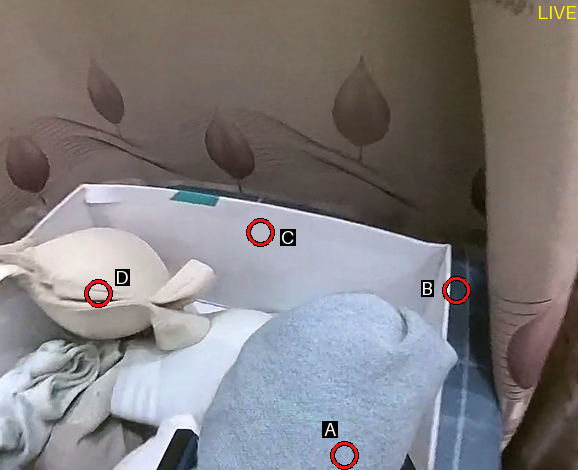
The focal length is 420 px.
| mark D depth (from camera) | 0.221 meters |
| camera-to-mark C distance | 0.298 meters |
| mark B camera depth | 0.392 meters |
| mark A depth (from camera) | 0.077 meters |
